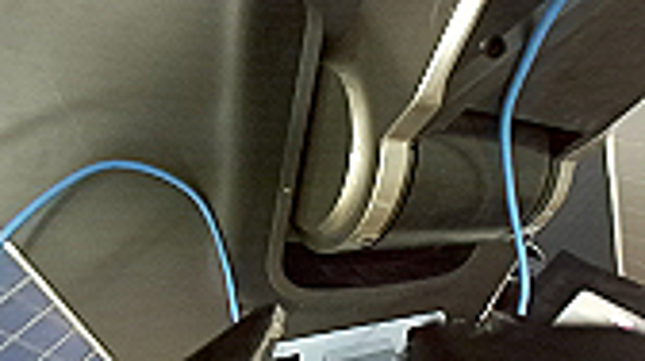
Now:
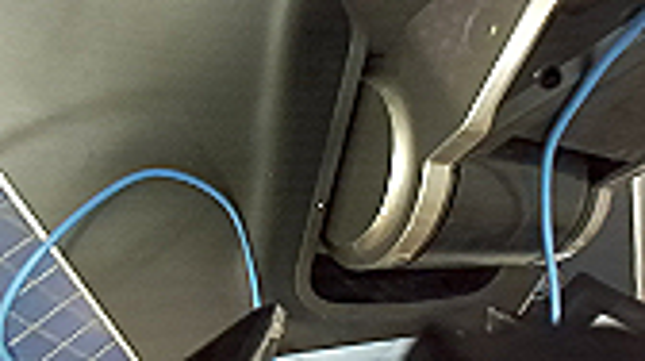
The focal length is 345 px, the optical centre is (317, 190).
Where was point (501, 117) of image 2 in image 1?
[451, 89]
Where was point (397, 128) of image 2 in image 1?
[355, 109]
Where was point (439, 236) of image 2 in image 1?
[401, 216]
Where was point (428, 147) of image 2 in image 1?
[384, 124]
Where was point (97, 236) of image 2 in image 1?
[60, 234]
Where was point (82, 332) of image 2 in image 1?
[61, 343]
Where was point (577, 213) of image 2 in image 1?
[541, 185]
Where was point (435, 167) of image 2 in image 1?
[393, 144]
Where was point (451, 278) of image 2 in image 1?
[427, 260]
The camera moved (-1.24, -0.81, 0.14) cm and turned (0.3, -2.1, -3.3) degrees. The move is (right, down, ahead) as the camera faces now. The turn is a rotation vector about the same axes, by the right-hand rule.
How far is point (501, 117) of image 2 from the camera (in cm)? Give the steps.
In image 1: (451, 89)
Lens distortion: small
Corrected for the turn = (451, 89) rotated by (-0.3, 2.1, 3.3) degrees = (471, 98)
Parallax in x = 471 - 501 = -30 px
Pixels from centre = 471 - 317 = 154 px
Depth = (focal length * move right - pixels from centre * move ahead) / parallax = (345 * (-1.24) - 154 * 0.14) / (-30) = (-427.8 - 21.56) / (-30) = -449.36 / (-30) = 15.0 cm
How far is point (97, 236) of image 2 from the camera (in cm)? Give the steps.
In image 1: (60, 234)
Lens distortion: small
Corrected for the turn = (60, 234) rotated by (-0.3, 2.1, 3.3) degrees = (77, 221)
Parallax in x = 77 - 97 = -20 px
Pixels from centre = 77 - 317 = -240 px
Depth = (focal length * move right - pixels from centre * move ahead) / parallax = (345 * (-1.24) - (-240) * 0.14) / (-20) = (-427.8 - (-33.6)) / (-20) = -394.2 / (-20) = 19.7 cm
